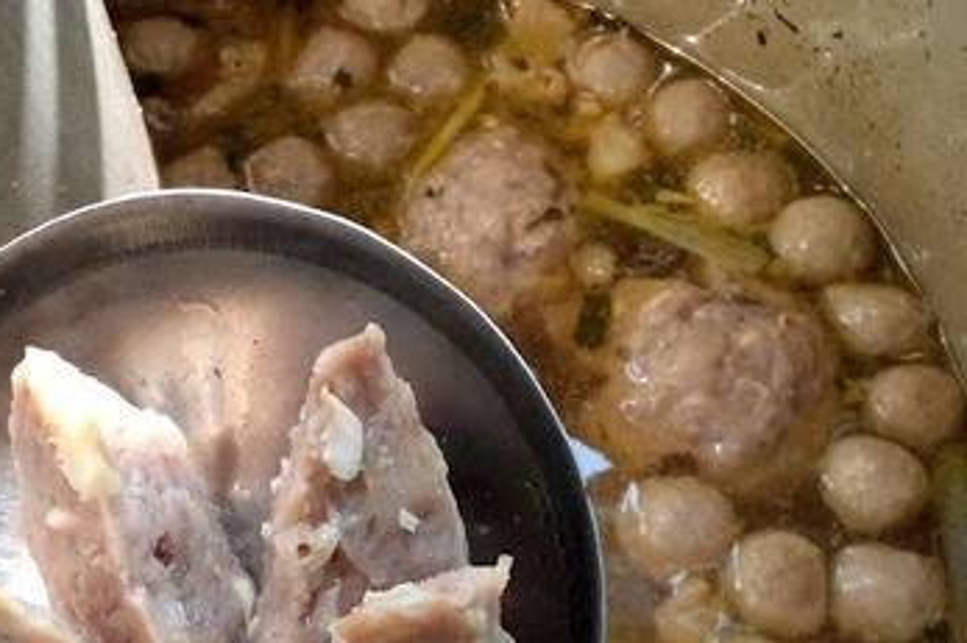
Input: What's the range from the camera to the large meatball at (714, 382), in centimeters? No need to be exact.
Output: 91
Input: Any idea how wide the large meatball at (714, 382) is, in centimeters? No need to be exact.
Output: 6
